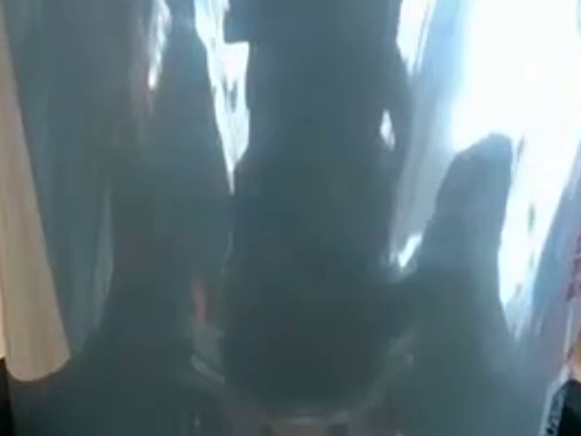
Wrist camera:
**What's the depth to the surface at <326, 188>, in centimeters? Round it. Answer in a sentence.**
The distance between the lens and the surface at <326, 188> is 6 centimeters.

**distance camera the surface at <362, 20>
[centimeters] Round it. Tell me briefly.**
The camera depth at the surface at <362, 20> is 6 centimeters.

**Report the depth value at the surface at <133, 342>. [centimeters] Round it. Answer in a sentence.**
The surface at <133, 342> lies at roughly 7 centimeters from the camera.

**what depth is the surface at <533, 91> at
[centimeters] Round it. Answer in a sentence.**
The surface at <533, 91> appears at a camera distance of 6 centimeters.

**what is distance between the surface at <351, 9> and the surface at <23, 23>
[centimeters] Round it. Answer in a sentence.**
The Euclidean distance from the surface at <351, 9> to the surface at <23, 23> measures 3 centimeters.

